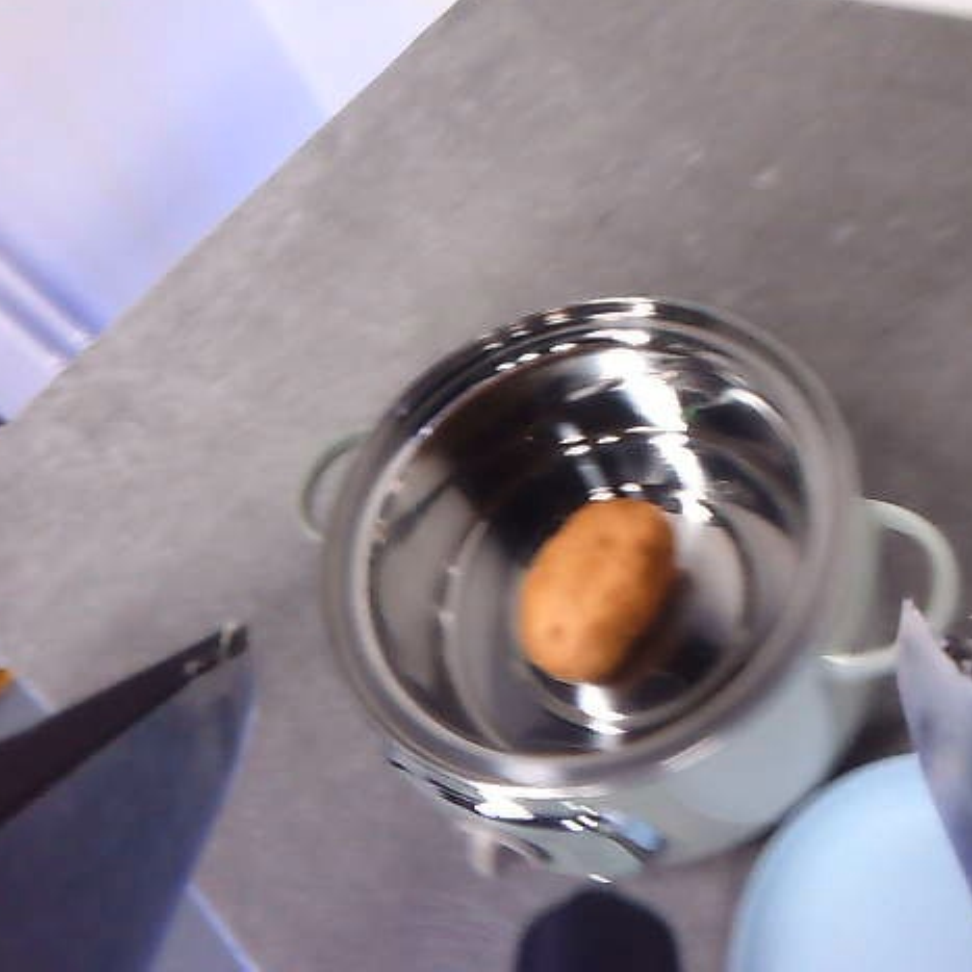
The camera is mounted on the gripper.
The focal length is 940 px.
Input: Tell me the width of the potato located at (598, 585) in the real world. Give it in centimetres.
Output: Close to 6.5 centimetres.
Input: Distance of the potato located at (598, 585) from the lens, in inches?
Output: The camera is 16.4 inches from the potato located at (598, 585).
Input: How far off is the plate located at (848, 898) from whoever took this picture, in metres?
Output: Around 0.412 metres.
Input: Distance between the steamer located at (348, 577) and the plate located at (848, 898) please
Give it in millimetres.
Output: I'd say 261 millimetres.
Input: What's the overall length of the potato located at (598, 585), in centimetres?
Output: Roughly 9.2 centimetres.
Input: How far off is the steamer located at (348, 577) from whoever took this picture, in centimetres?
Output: 42.0 centimetres, roughly.
